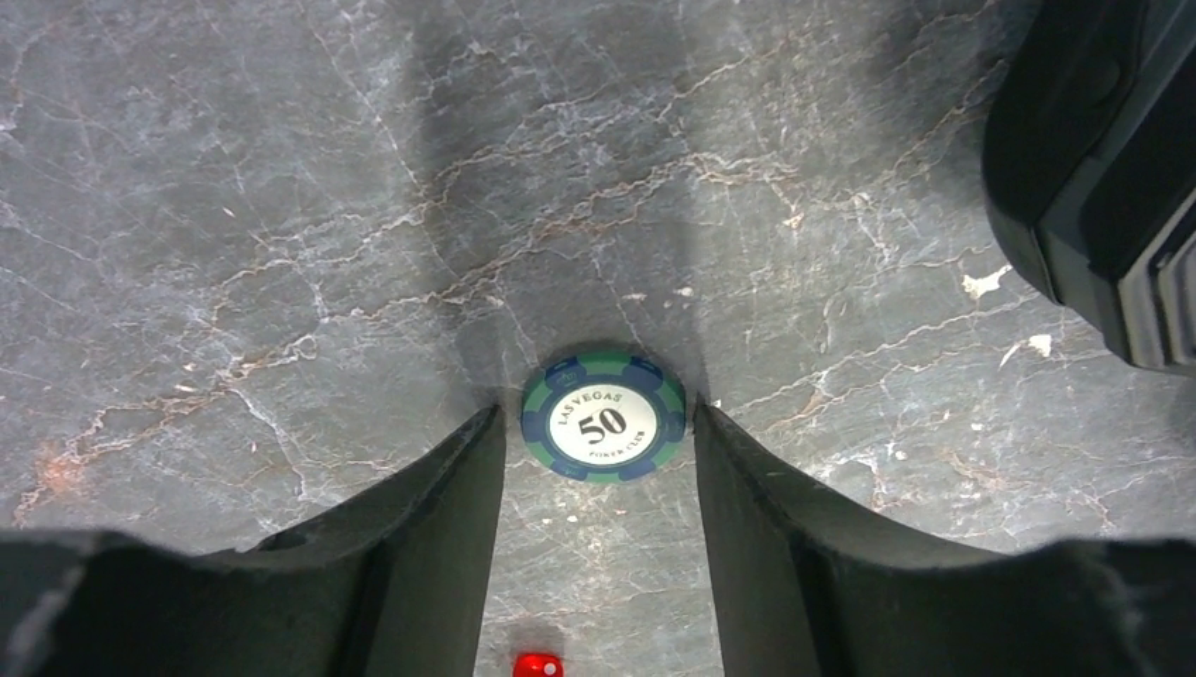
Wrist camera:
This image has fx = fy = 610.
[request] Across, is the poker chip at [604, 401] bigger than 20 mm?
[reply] Yes
